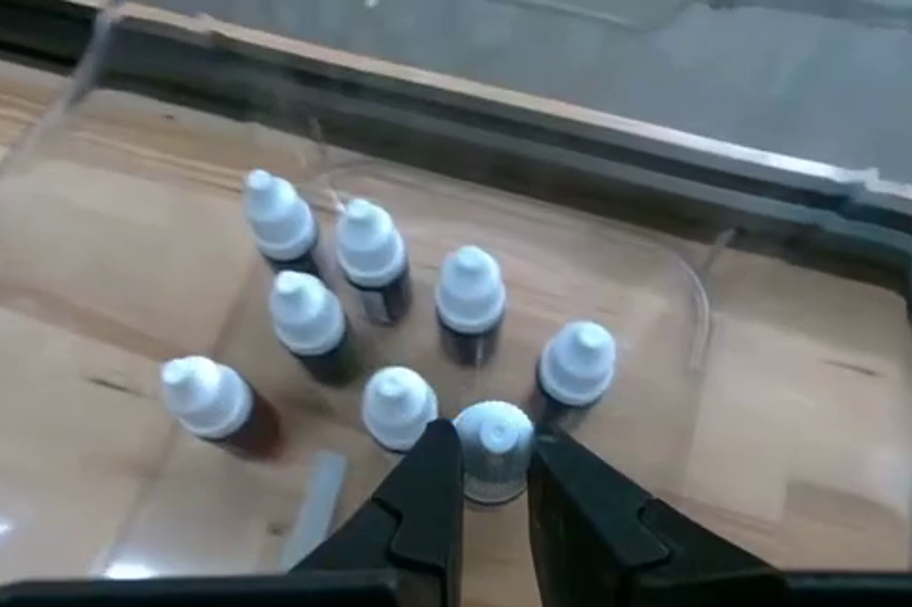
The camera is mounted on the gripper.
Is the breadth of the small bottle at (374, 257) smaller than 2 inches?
yes
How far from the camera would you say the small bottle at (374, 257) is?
around 6 inches
